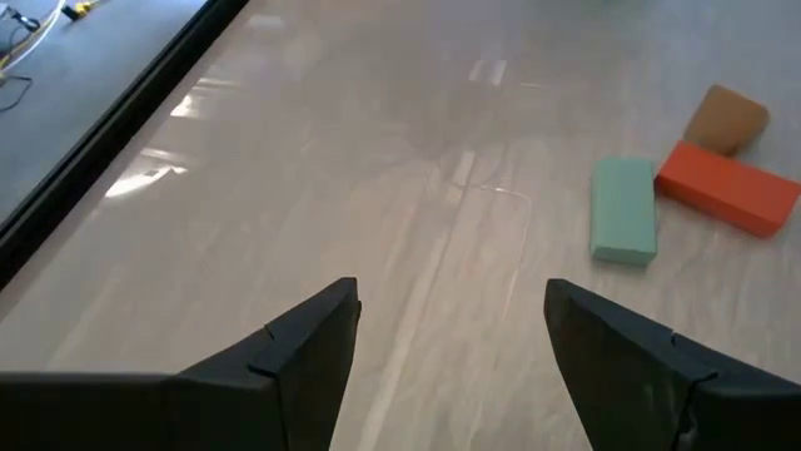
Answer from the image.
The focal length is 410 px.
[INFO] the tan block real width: 32 mm
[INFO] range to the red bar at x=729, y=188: 210 mm
